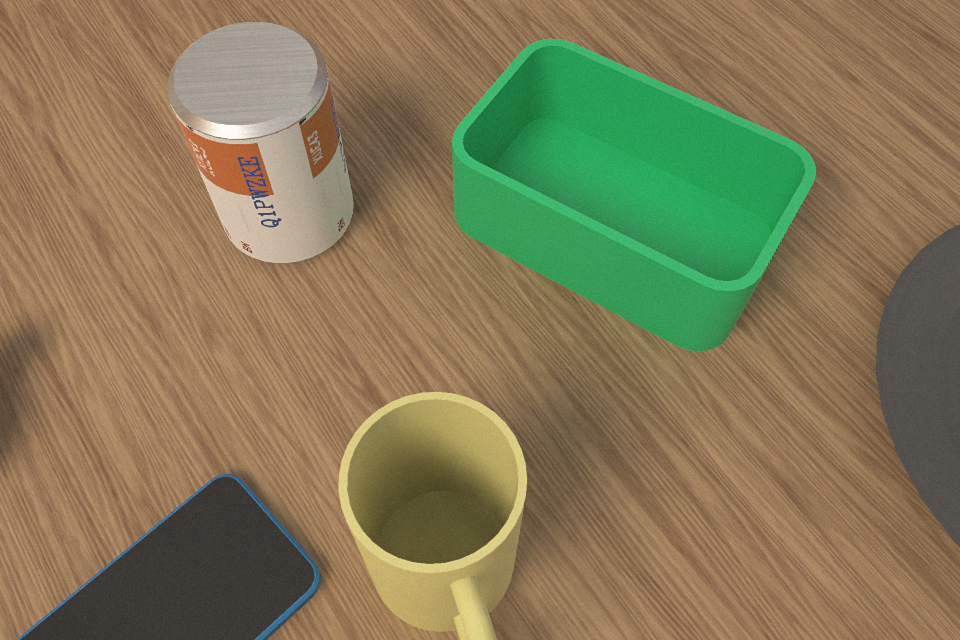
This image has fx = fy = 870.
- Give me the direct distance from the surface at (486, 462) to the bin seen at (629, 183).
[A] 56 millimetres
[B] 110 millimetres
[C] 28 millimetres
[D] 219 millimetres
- D
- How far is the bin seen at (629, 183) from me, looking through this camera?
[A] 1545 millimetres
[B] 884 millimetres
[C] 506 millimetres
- C
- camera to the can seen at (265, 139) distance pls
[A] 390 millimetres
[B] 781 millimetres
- A
